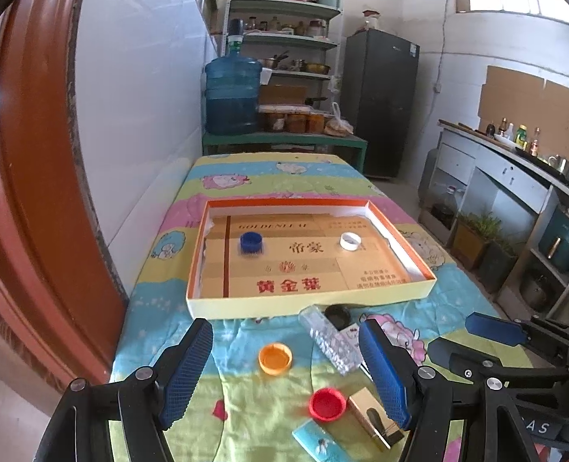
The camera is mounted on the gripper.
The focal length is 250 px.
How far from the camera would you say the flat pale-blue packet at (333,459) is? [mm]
126 millimetres.
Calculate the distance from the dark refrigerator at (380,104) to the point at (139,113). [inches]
86.4 inches.
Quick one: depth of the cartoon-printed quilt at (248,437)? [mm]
147 millimetres.
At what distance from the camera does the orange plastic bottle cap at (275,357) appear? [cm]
21.3 centimetres.
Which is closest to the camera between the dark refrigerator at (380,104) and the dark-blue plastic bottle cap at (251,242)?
The dark-blue plastic bottle cap.
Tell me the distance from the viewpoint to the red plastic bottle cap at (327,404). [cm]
17.3 centimetres.
